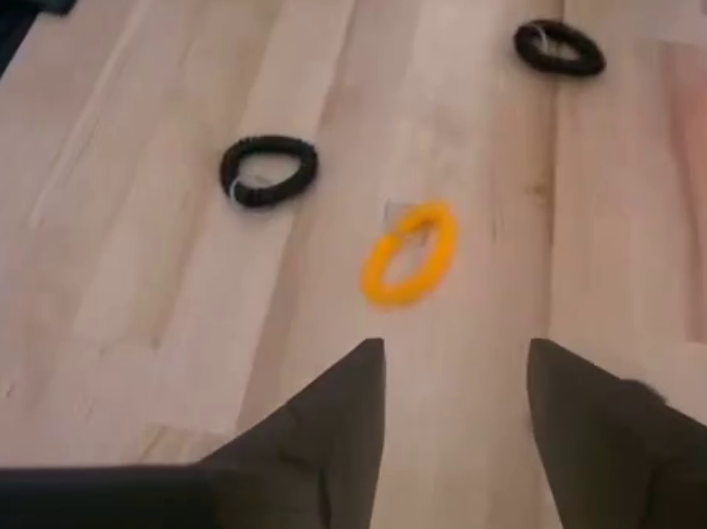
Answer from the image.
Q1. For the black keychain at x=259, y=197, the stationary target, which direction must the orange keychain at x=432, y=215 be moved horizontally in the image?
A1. left

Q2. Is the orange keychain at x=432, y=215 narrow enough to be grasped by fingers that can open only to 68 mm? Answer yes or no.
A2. yes

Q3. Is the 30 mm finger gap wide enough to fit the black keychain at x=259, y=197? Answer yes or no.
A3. no

